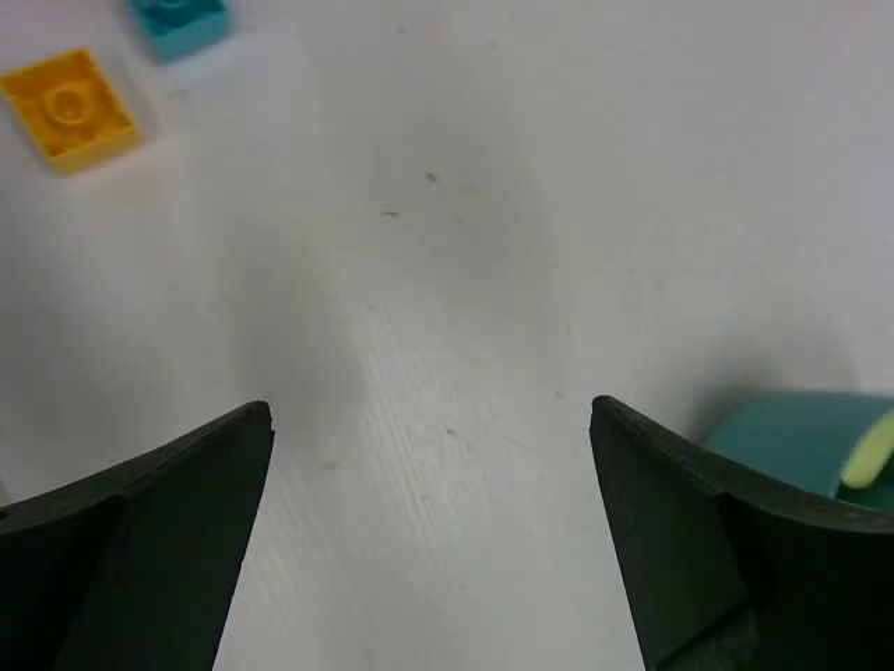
<question>Is the small square teal plastic brick seen at [178, 27] within a radius of 45 centimetres around the gripper fingertips?</question>
<answer>yes</answer>
